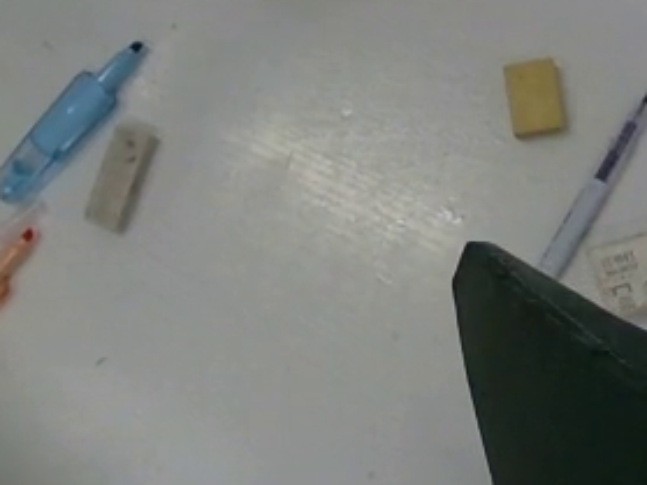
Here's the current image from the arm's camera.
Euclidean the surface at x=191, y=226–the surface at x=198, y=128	0.051 metres
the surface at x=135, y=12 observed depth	0.481 metres
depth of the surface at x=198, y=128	0.465 metres
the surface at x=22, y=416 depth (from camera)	0.473 metres
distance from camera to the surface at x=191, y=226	0.460 metres
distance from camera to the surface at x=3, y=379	0.478 metres
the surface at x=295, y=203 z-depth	0.447 metres
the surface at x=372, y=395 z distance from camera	0.429 metres
